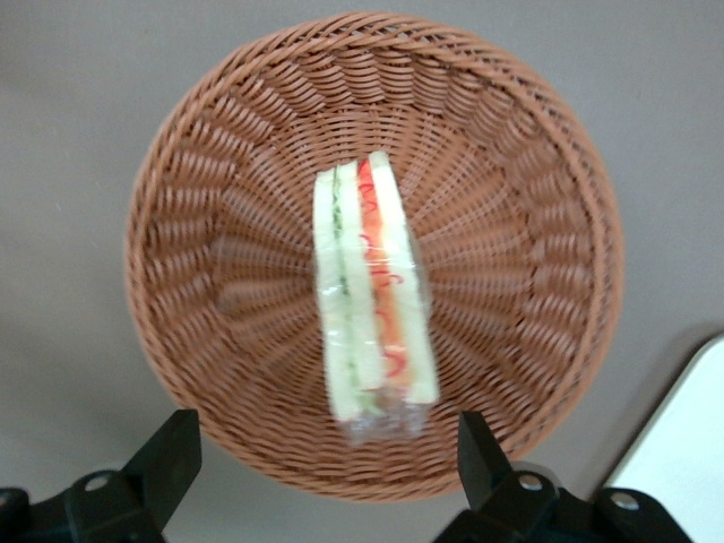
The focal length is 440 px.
Give the 3D distance separating the spot at pixel (x=358, y=152) and the spot at pixel (x=296, y=338). [cm]
Answer: About 13.5 cm
Give the 3D distance separating the spot at pixel (x=46, y=401) and the spot at pixel (x=431, y=422). [cm]
Answer: About 30.9 cm
Give the 3D distance separating the spot at pixel (x=513, y=337) and the spot at pixel (x=96, y=484). [cm]
Answer: About 25.4 cm
Give the depth of the spot at pixel (x=40, y=427) relative to the camera. [cm]
Answer: About 36.0 cm
Tell me the distance from the camera to the spot at pixel (x=358, y=152). [cm]
Answer: About 28.1 cm
Checking: how far is the spot at pixel (x=513, y=337) from my camera right now (cm)?
Answer: About 29.8 cm
Less than 21 cm from the camera: is that where the spot at pixel (x=431, y=422) is? (Y/N)
Answer: N
